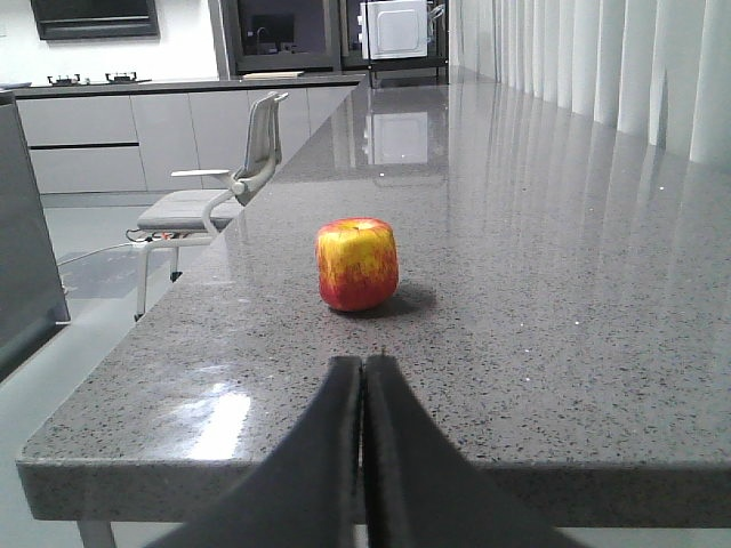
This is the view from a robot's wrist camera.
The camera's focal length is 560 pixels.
### Which one is closer to the lens, the spot at pixel x=288, y=360 or the spot at pixel x=612, y=54, in this image?
the spot at pixel x=288, y=360

### Which one is closer to the lens, the spot at pixel x=312, y=264 or the spot at pixel x=516, y=508, in this image?
the spot at pixel x=516, y=508

### Which one is closer to the lens, the spot at pixel x=431, y=506 or the spot at pixel x=89, y=454, in this image?
the spot at pixel x=431, y=506

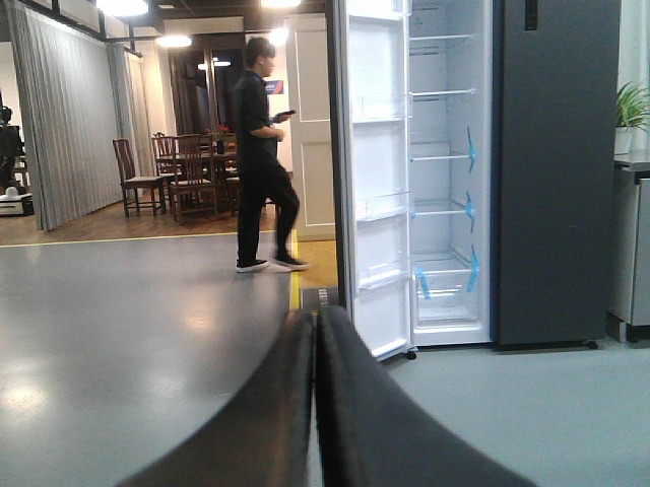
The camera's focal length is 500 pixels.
### Which one is closer to the lens, the spot at pixel x=98, y=293 or the spot at pixel x=566, y=179, in this image?
the spot at pixel x=566, y=179

### Which one is closer to the lens, the spot at pixel x=615, y=345 or the spot at pixel x=609, y=425, in this image?
the spot at pixel x=609, y=425

